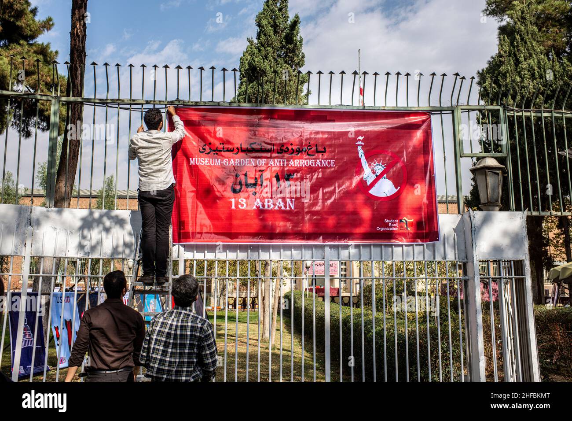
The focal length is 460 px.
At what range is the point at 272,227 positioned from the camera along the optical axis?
5.92 meters

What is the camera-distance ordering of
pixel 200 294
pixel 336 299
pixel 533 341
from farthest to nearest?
pixel 336 299
pixel 200 294
pixel 533 341

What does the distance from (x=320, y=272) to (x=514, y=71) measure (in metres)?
15.0

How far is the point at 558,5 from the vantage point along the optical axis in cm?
1967

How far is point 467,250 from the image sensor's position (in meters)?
5.97

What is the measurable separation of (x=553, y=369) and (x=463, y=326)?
2028mm

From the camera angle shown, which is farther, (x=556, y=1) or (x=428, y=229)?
(x=556, y=1)

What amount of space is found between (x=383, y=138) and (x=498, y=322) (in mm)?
6175

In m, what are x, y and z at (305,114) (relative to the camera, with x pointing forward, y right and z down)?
(6.12, 0.25, -1.27)

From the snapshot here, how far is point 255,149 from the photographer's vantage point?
6027 millimetres

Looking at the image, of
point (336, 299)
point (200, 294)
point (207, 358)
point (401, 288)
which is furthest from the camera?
point (336, 299)

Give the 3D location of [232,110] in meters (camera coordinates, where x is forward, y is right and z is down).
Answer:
(6.06, -0.70, -1.30)

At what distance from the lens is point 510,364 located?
587 cm

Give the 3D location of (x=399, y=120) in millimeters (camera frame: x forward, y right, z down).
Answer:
(6199, 1513, -1207)

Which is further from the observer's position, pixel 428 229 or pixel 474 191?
pixel 474 191

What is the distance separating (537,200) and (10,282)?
724 inches

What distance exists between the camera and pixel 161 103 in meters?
5.95

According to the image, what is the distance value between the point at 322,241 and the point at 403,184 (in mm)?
1317

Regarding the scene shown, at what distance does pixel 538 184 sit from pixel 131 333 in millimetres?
5242

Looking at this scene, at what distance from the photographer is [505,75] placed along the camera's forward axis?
60.5 ft

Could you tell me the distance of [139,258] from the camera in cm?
547

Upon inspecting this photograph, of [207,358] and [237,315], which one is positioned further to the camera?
[237,315]

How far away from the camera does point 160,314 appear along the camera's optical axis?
3477mm
